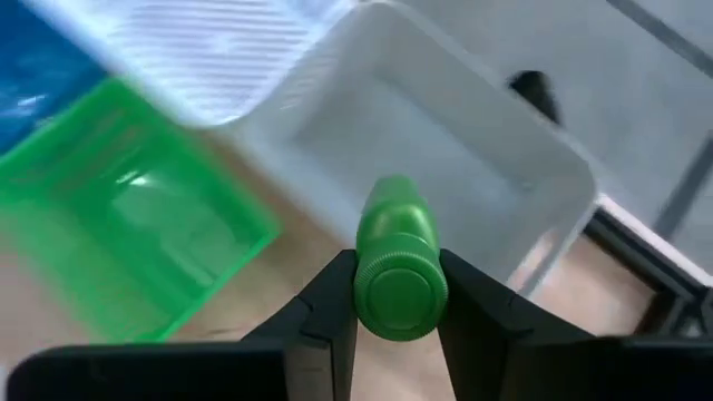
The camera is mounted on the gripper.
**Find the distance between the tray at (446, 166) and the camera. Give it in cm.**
29.6 centimeters.

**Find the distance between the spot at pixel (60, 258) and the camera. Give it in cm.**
25.0 centimeters.

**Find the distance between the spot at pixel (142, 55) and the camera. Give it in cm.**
29.3 centimeters.

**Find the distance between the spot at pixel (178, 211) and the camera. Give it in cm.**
27.0 centimeters.

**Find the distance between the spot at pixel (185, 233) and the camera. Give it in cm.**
26.8 centimeters.

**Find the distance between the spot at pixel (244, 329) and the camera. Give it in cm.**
26.2 centimeters.

